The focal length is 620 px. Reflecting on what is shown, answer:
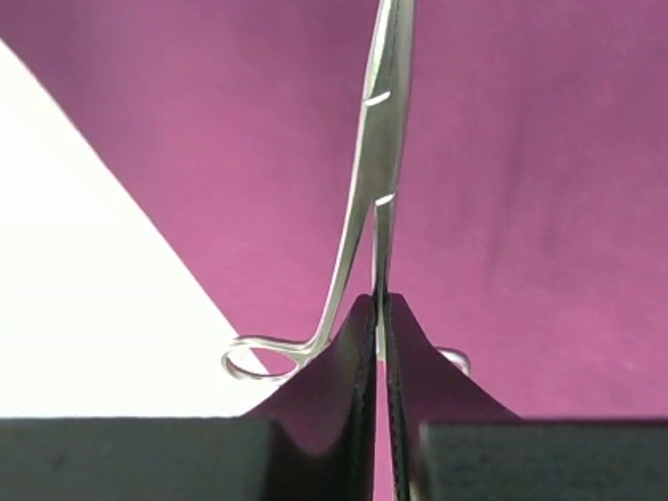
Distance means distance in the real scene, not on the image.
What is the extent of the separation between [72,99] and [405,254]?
15.3 cm

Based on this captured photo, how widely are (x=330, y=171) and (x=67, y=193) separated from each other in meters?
0.130

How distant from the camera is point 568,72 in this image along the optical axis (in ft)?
0.617

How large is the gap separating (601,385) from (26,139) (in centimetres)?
26.3

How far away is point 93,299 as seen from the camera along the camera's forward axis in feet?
1.006

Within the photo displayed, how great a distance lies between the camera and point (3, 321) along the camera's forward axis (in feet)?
1.107

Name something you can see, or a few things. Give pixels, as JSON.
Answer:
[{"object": "clamp", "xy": [385, 122]}]

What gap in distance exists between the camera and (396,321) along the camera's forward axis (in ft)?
0.426

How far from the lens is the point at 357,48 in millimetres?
211

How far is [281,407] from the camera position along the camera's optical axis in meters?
0.087

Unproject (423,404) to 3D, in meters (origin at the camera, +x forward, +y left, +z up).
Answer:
(0.086, -0.012, -0.021)

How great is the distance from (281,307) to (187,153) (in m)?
0.074

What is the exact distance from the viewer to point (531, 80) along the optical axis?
193 mm

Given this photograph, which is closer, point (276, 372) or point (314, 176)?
point (314, 176)

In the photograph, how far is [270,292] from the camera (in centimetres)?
26.6

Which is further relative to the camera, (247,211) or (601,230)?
(247,211)

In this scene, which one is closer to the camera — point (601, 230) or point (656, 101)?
point (656, 101)

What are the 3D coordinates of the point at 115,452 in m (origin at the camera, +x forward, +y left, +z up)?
(0.035, 0.012, -0.011)
